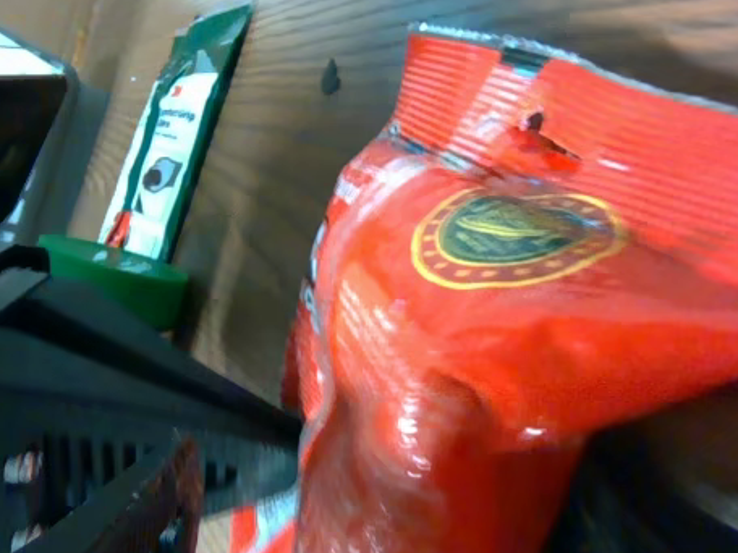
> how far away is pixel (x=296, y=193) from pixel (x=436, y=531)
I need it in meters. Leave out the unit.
0.139
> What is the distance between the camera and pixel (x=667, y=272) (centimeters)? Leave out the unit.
8.1
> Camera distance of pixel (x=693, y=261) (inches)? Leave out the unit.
3.2
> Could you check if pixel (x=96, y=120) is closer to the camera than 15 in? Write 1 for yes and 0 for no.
0
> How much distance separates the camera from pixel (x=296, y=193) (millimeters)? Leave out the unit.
193
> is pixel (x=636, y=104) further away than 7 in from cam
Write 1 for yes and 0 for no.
0
